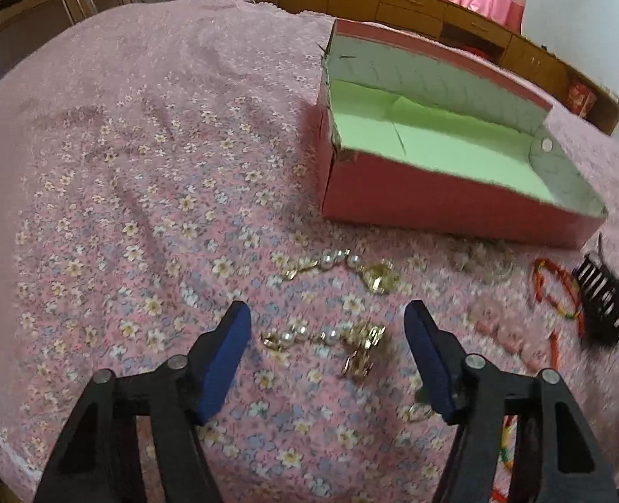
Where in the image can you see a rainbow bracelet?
[504,448]

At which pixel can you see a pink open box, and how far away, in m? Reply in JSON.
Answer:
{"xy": [443, 203], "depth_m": 0.128}

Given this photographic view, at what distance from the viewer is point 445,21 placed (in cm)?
131.9

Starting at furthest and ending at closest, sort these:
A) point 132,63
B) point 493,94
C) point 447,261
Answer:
point 132,63, point 493,94, point 447,261

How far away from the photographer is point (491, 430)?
0.045 m

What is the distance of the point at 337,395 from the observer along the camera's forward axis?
10.5 cm

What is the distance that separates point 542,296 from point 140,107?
1.205ft

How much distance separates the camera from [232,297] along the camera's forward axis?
4.85 inches

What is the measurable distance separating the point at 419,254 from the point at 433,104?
0.156m

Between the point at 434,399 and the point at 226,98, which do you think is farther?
the point at 226,98

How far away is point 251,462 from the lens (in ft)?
0.278

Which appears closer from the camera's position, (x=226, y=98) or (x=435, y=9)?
(x=226, y=98)

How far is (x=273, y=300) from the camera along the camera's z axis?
0.411 feet

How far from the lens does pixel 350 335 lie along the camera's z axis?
120 mm

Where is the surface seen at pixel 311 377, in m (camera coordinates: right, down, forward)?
(0.001, 0.053, 0.109)

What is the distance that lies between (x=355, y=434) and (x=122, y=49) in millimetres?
563

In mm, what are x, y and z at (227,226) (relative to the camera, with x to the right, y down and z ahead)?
(-43, -13, 142)

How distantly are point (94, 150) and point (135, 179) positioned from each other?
72 mm

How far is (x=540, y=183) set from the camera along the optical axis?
0.210 metres
